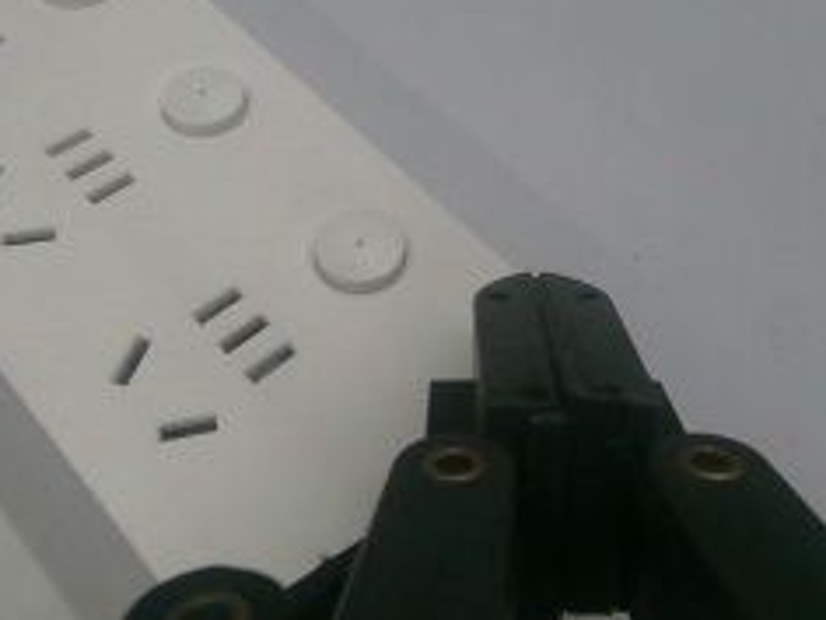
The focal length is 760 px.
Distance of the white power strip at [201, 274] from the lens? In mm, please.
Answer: 115 millimetres
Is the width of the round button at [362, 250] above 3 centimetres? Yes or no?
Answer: no
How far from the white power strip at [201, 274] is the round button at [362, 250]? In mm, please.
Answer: 25 millimetres
